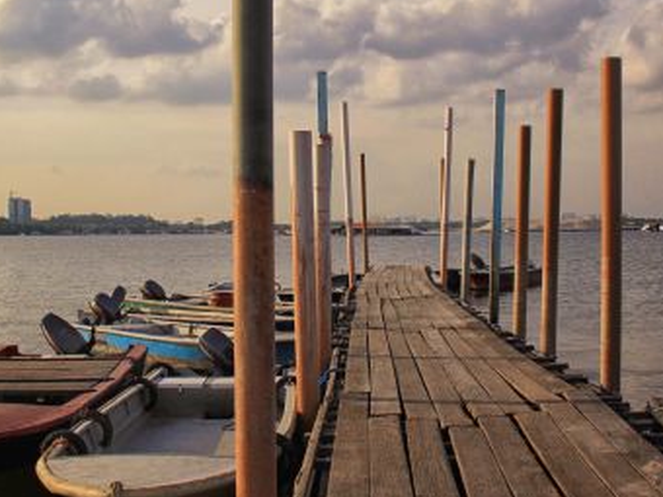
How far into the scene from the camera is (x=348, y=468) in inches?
280

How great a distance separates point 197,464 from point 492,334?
7.47 metres

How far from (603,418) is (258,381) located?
430 centimetres

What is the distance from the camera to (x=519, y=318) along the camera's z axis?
19296 mm

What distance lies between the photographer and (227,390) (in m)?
13.2

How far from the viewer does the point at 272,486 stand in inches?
222

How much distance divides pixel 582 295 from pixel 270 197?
4528 centimetres

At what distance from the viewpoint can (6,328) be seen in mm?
36620

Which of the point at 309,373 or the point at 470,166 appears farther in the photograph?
the point at 470,166

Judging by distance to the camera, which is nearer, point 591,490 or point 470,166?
point 591,490

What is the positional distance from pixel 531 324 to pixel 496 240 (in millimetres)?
11482

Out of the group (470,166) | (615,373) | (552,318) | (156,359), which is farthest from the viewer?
(470,166)

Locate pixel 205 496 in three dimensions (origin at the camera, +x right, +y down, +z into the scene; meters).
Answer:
(-1.15, 2.26, 8.41)

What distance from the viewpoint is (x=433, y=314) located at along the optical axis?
18.1m

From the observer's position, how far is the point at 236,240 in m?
5.51

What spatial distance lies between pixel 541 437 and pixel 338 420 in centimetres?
194

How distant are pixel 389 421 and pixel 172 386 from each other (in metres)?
5.53

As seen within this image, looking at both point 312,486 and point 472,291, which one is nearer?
point 312,486

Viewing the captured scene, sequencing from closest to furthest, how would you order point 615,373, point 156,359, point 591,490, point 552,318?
point 591,490
point 615,373
point 552,318
point 156,359

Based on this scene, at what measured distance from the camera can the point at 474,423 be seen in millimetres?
8554

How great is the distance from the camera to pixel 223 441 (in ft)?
39.9

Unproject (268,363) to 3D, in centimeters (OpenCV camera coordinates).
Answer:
(-38, 69, 553)

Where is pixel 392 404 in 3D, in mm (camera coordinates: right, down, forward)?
(622, 1588, 9408)
